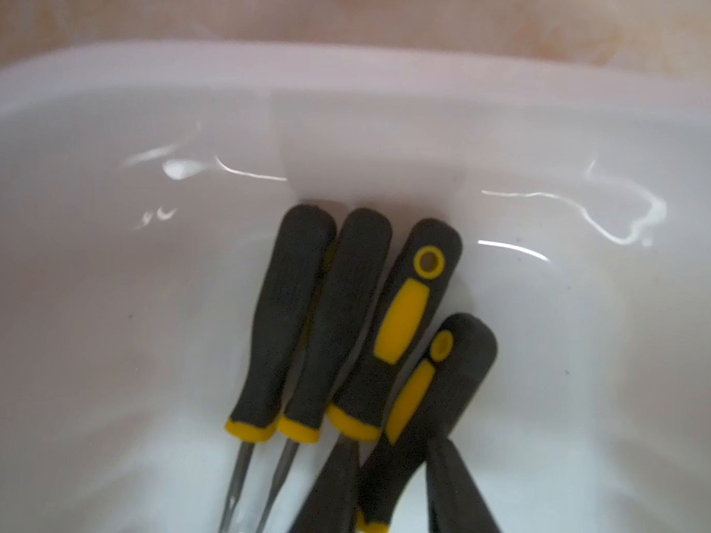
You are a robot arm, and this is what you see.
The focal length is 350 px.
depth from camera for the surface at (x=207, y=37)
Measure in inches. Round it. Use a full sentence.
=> The surface at (x=207, y=37) is at a depth of 4 in.
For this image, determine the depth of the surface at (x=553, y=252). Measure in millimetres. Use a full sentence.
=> From the viewpoint of this photo, the surface at (x=553, y=252) is 98 mm away.
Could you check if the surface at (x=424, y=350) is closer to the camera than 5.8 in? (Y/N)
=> Y
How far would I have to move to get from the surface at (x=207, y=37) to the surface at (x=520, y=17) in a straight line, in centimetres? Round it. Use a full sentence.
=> From the surface at (x=207, y=37) to the surface at (x=520, y=17) it is 10 cm.
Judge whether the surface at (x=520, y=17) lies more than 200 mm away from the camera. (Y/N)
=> N
